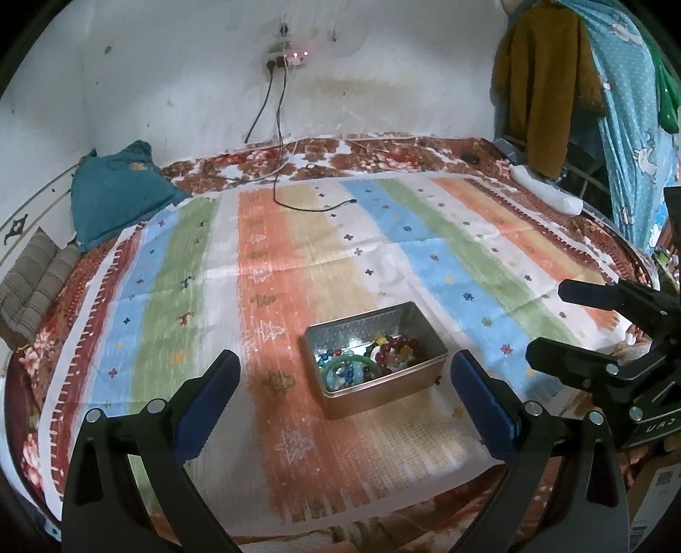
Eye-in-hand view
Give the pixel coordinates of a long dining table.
Not in the image
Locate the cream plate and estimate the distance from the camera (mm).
No cream plate in this image
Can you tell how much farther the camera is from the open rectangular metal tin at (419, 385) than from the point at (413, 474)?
81 mm
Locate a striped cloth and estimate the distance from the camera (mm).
(297, 264), 475 mm
